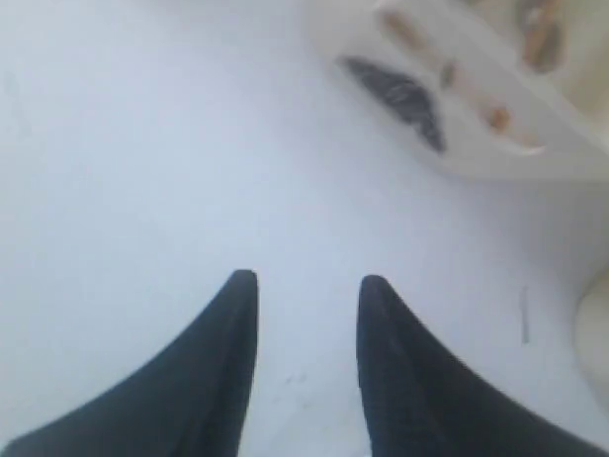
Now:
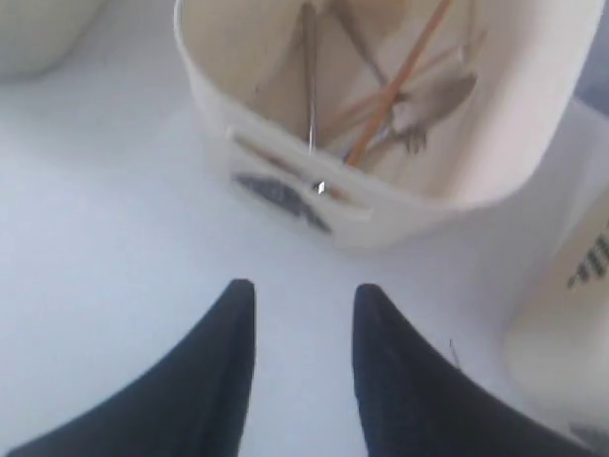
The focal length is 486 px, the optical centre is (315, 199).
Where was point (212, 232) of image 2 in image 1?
[293, 115]
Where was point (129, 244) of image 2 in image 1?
[202, 107]
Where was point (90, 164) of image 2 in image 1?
[170, 1]
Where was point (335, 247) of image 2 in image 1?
[422, 162]
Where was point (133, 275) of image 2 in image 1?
[203, 143]
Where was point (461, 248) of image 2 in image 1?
[553, 193]
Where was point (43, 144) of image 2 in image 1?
out of view
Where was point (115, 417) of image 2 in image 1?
on the gripper
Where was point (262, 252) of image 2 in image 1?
[343, 150]
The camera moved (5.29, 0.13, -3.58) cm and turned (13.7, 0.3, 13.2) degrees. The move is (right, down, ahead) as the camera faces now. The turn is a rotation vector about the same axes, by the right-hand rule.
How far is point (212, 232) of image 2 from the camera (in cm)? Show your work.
Match in image 1: (293, 115)
Lens distortion: small
Corrected for the turn = (293, 115) rotated by (-13.7, -0.3, -13.2) degrees = (286, 239)
Shift in x = 286 − 212 = 74 px
Pixels from centre = 286 − 315 = -29 px
Depth = (focal length × move right − pixels from centre × move ahead) / shift = (486 × 5.29 − (-29) × (-3.58)) / 74 = (2570.94 − 103.82) / 74 = 2467.12 / 74 = 33.3 cm
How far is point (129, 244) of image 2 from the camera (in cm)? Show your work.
Match in image 1: (202, 107)
Lens distortion: small
Corrected for the turn = (202, 107) rotated by (-13.7, -0.3, -13.2) degrees = (196, 251)
Shift in x = 196 − 129 = 67 px
Pixels from centre = 196 − 315 = -119 px
Depth = (focal length × move right − pixels from centre × move ahead) / shift = (486 × 5.29 − (-119) × (-3.58)) / 67 = (2570.94 − 426.02) / 67 = 2144.92 / 67 = 32.0 cm
